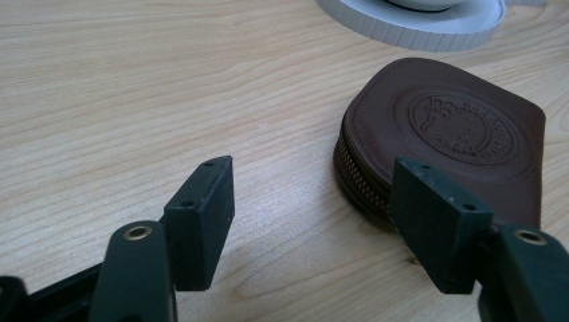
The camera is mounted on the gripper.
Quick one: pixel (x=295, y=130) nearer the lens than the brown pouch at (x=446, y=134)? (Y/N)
N
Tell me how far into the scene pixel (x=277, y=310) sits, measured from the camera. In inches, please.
4.3 in
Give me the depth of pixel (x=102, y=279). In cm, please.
5.2 cm
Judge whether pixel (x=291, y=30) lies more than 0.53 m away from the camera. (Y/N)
N
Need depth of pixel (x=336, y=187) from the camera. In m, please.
0.144 m
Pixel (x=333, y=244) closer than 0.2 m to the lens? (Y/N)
Y
